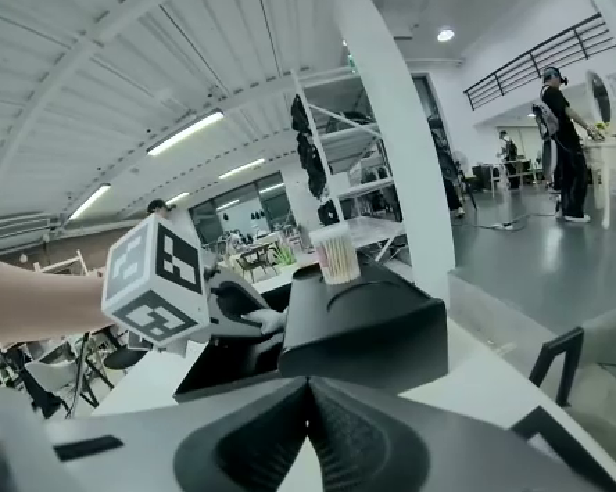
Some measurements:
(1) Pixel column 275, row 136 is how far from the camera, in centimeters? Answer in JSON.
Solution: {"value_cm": 478.2}
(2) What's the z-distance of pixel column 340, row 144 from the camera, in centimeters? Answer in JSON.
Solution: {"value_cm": 180.5}
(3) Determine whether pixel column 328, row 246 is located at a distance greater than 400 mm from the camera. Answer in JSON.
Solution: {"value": false}
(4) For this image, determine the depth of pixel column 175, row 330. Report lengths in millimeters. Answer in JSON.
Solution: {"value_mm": 150}
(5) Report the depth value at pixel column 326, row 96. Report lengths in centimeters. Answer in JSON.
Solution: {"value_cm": 165.3}
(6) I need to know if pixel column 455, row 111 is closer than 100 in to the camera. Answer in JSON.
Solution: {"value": false}
